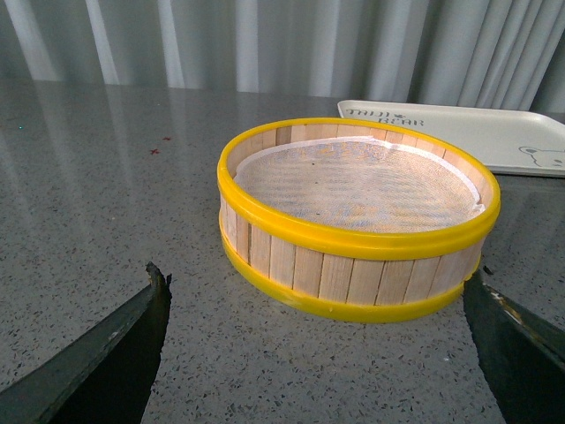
Prompt: Does the yellow-rimmed wooden steamer basket at [324, 269] measure wider than 8 centimeters? Return a boolean.
Response: true

Prompt: To get to the tray at [523, 143], what vertical direction in the photo does the yellow-rimmed wooden steamer basket at [324, 269] need to move in?
Response: up

Prompt: In the photo, is the yellow-rimmed wooden steamer basket at [324, 269] further right or further left than the tray at [523, 143]?
Response: left

Prompt: To reach where the yellow-rimmed wooden steamer basket at [324, 269] sits, must the tray at [523, 143] move closer to the camera or farther from the camera?
Response: closer

